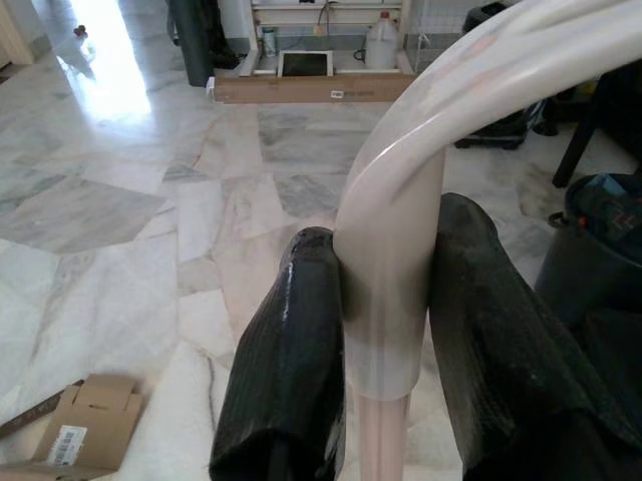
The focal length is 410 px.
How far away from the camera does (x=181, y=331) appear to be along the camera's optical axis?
0.910 metres

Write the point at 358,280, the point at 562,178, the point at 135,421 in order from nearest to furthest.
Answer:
1. the point at 358,280
2. the point at 135,421
3. the point at 562,178

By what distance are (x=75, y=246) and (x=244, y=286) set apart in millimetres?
506

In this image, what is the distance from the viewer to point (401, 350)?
10.1cm

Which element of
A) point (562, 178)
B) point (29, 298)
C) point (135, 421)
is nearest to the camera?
point (135, 421)

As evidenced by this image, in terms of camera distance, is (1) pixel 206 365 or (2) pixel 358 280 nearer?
(2) pixel 358 280

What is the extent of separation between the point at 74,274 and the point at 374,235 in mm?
1163

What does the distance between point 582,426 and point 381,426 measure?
0.211 feet

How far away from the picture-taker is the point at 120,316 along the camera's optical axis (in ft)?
3.090

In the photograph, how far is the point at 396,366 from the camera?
0.345ft

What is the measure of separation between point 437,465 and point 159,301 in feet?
2.267

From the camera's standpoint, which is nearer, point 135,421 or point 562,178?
point 135,421

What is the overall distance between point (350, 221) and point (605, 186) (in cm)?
100.0

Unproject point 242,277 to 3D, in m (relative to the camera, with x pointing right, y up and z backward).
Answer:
(-0.198, -0.108, -1.022)

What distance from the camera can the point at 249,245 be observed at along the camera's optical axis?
110.5 cm

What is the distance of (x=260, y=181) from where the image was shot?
131.5cm

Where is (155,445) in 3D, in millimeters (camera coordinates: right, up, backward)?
(-300, -385, -736)

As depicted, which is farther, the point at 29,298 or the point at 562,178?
the point at 562,178

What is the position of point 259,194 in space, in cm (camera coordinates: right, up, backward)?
(-19.2, 12.3, -126.7)

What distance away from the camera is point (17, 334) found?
911 mm

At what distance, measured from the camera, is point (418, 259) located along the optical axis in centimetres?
7.9

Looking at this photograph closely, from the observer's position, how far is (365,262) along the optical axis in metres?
0.078

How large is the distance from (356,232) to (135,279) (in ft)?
3.491
